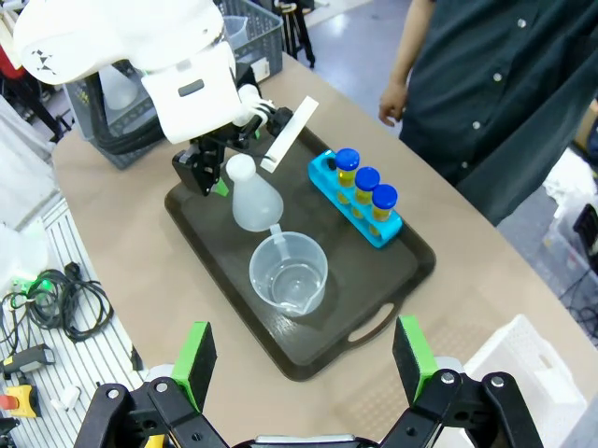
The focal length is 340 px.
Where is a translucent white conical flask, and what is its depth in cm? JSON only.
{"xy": [249, 203], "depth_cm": 48.8}
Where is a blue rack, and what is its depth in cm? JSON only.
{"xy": [359, 213], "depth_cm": 52.4}
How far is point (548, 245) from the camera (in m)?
1.35
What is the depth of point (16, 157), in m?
1.30
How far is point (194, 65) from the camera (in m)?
0.24
